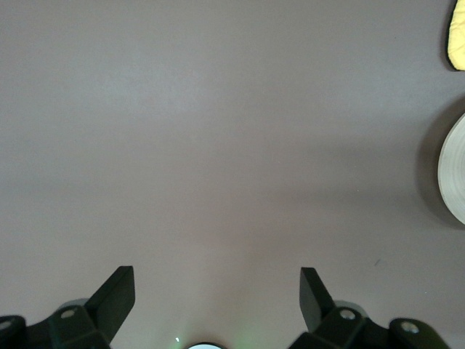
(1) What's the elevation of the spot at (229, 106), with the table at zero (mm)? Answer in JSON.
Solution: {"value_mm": 0}
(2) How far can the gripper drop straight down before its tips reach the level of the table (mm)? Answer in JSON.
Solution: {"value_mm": 447}
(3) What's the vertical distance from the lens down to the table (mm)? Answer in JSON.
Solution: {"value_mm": 594}
